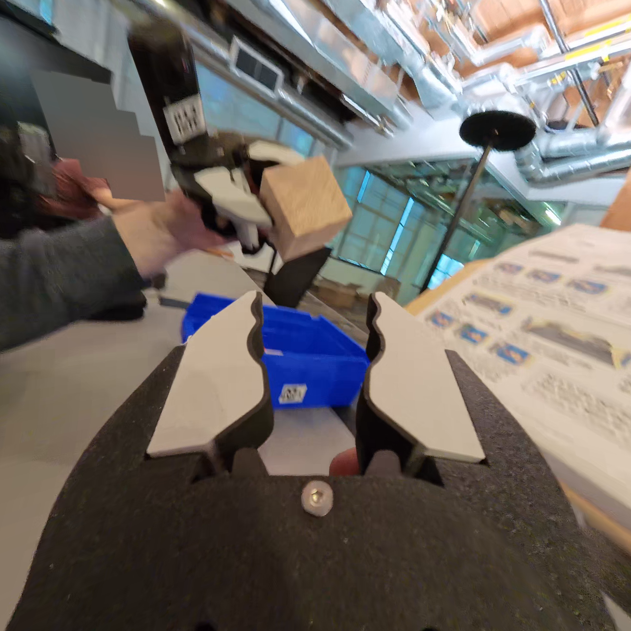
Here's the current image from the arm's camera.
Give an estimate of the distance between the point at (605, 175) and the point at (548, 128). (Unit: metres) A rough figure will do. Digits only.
0.8
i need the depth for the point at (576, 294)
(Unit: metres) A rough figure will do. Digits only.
0.3
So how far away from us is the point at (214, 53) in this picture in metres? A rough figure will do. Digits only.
3.4
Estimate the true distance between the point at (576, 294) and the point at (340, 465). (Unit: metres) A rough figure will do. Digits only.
0.3
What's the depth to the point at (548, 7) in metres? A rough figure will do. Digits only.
1.9
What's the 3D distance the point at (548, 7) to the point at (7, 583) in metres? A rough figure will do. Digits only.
3.4
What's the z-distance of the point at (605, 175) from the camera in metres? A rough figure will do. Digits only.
2.9
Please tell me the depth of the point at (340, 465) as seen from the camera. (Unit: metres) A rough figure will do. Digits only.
0.3
